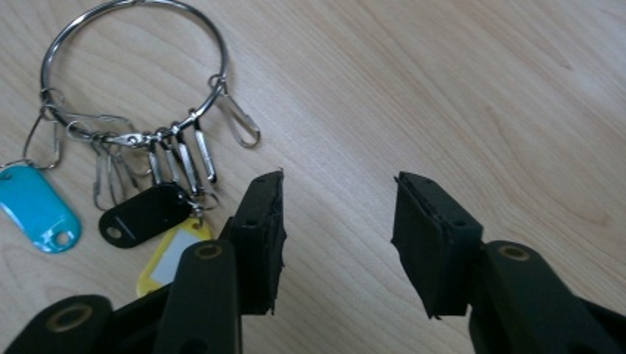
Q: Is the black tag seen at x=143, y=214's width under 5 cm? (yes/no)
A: yes
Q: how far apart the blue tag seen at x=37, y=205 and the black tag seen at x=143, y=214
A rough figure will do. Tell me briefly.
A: 5 cm or so.
